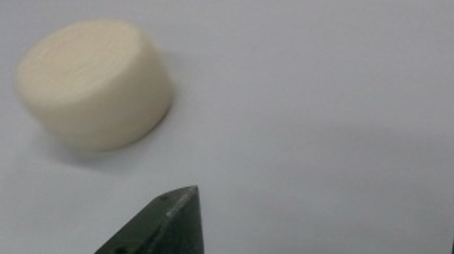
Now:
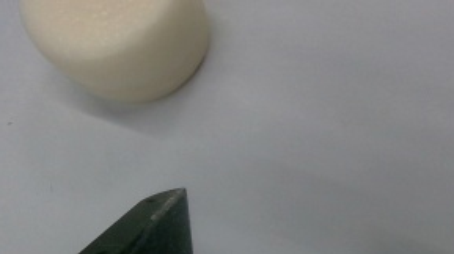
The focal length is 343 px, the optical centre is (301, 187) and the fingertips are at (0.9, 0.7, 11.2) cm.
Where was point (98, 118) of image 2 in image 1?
[71, 166]
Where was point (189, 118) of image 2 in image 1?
[152, 158]
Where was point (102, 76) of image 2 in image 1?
[73, 119]
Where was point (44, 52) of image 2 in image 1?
[27, 104]
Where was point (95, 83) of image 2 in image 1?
[70, 129]
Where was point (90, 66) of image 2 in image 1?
[63, 110]
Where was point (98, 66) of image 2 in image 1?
[69, 110]
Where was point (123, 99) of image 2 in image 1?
[94, 146]
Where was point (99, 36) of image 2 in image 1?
[75, 87]
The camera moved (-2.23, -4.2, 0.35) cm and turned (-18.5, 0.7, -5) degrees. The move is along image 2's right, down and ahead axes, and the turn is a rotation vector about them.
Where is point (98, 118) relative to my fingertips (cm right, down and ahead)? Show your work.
Same point in image 1: (71, 166)
Lens distortion: small
Without the rotation = (71, 166) rotated by (18.5, -0.7, 5) degrees = (52, 25)
Shift in y = 25 - 118 = -93 px
Pixels from centre = 25 - 187 = -162 px
Depth = (focal length * move down - pixels from centre * move ahead) / shift = (343 * (-4.2) - (-162) * 0.35) / (-93) = (-1440.6 - (-56.7)) / (-93) = -1383.9 / (-93) = 14.9 cm
Right of the camera = (x - centre x) * depth / focal length = (98 - 301) * 14.9 / 343 = -8.8 cm
Down from the camera = (y - centre y) * depth / focal length = (118 - 187) * 14.9 / 343 = -3.0 cm
Offset = (right, down, depth) - fingertips = (-8.8, -3.0, 14.9) - (0.9, 0.7, 11.2) = (-9.7, -3.7, 3.7) cm
Would the fingertips close on that exact spot? no
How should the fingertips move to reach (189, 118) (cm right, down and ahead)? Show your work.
Same point in image 1: (152, 158)
Lens distortion: small
Without the rotation = (152, 158) rotated by (18.5, -0.7, 5) degrees = (141, 24)
Shift in y = 24 - 118 = -94 px
Pixels from centre = 24 - 187 = -163 px
Depth = (focal length * move down - pixels from centre * move ahead) / shift = (343 * (-4.2) - (-163) * 0.35) / (-94) = (-1440.6 - (-57.05)) / (-94) = -1383.55 / (-94) = 14.7 cm
Right of the camera = (x - centre x) * depth / focal length = (189 - 301) * 14.7 / 343 = -4.8 cm
Down from the camera = (y - centre y) * depth / focal length = (118 - 187) * 14.7 / 343 = -3.0 cm
Offset = (right, down, depth) - fingertips = (-4.8, -3.0, 14.7) - (0.9, 0.7, 11.2) = (-5.7, -3.7, 3.5) cm
Would the fingertips close on that exact spot? no
